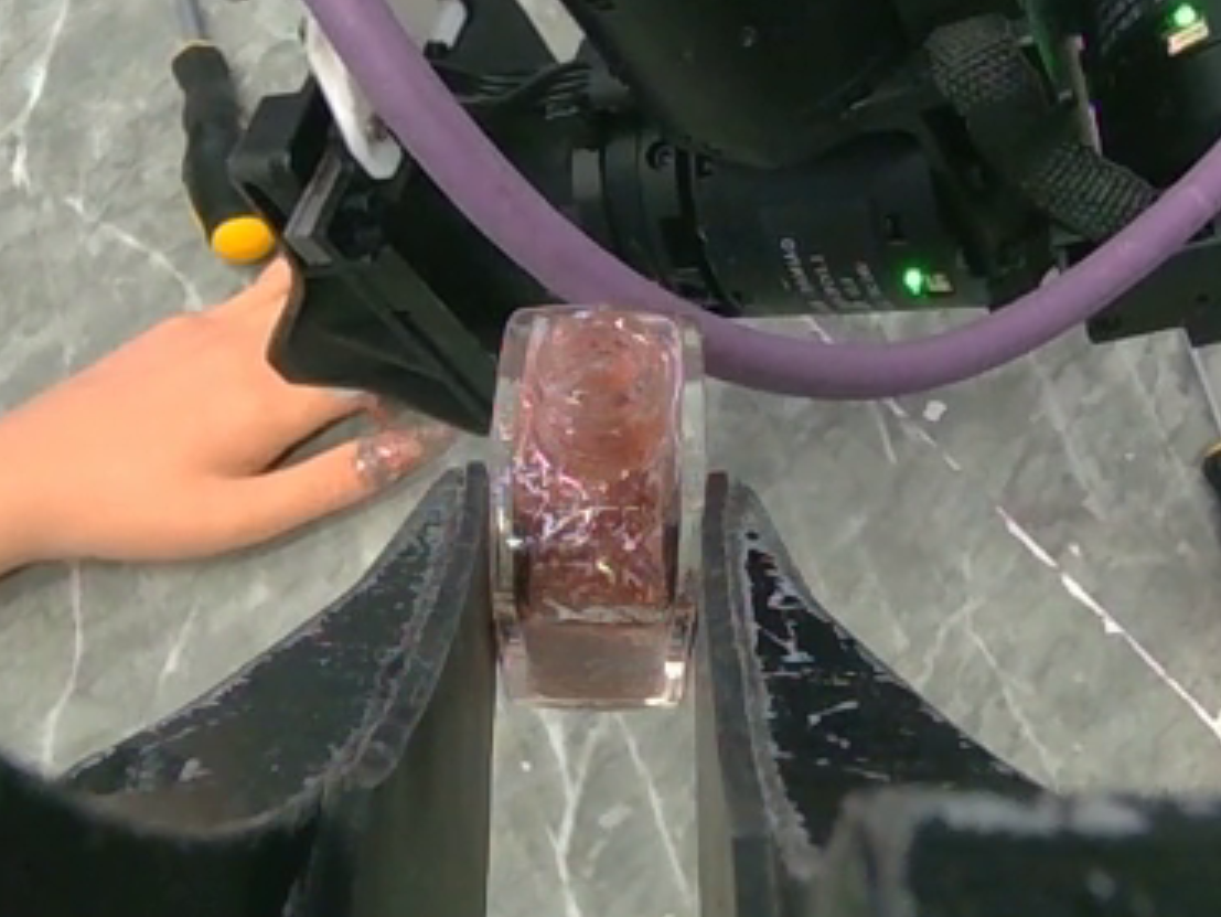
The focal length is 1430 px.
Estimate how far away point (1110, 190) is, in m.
0.228
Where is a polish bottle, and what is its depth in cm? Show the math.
Pixel: (593, 435)
Endpoints: (590, 706), (611, 309)
Size in the image = √((611 - 590)² + (706 - 309)²) = 398 px
Actual size ≈ 4.0 cm
Distance = focal length × actual size / size in the image = 1430 × 4.0 / 398 = 14.4 cm
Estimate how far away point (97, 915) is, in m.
0.044
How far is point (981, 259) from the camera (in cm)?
26.1
